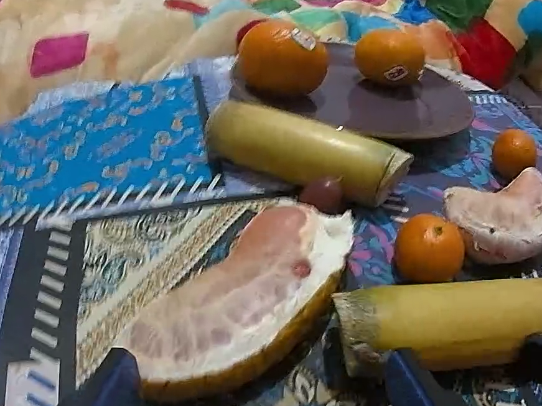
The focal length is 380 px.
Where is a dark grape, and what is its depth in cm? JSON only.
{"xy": [322, 194], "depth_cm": 18.2}
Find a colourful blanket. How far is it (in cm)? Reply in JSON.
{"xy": [151, 13], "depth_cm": 48.8}
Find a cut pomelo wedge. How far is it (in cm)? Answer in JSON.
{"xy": [244, 293], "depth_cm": 13.7}
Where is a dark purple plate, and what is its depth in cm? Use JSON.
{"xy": [387, 110], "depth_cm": 27.2}
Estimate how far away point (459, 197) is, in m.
0.173
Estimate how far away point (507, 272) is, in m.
0.171
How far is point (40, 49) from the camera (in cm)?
44.2
